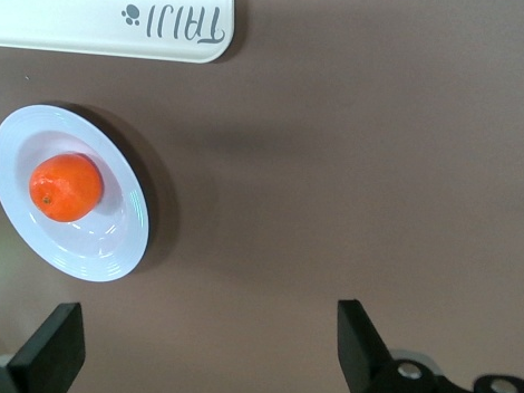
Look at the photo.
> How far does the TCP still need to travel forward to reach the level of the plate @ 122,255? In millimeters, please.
316 millimetres
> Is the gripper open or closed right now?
The gripper is open.
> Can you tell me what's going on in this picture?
A robot gripper's two black fingers are over a brown surface holding a white dish with an orange fruit on it, with part of a white item with dark lettering at the top.
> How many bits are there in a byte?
Eight bits
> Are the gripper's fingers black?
Yes, they are.
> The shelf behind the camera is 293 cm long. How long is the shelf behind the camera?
293 cm
